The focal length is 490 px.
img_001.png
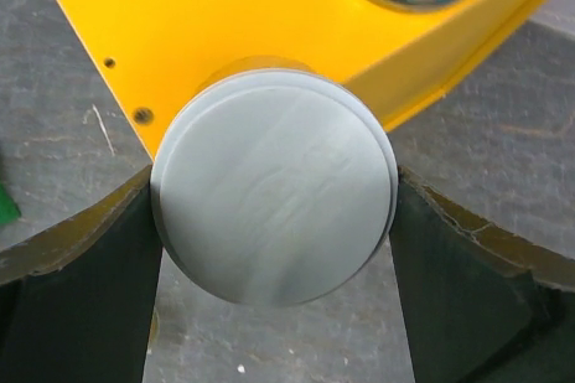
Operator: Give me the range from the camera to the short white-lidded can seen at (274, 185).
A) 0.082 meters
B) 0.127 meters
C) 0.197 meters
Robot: B
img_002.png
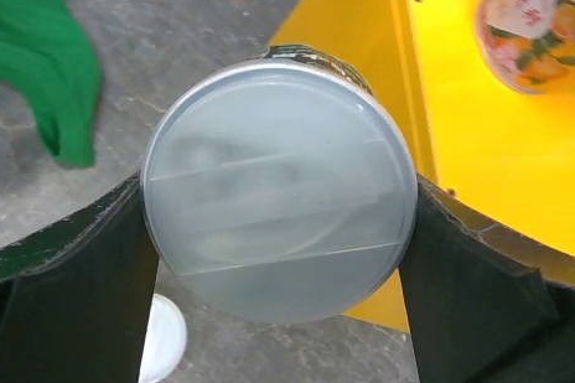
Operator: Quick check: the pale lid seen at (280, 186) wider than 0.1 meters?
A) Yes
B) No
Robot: B
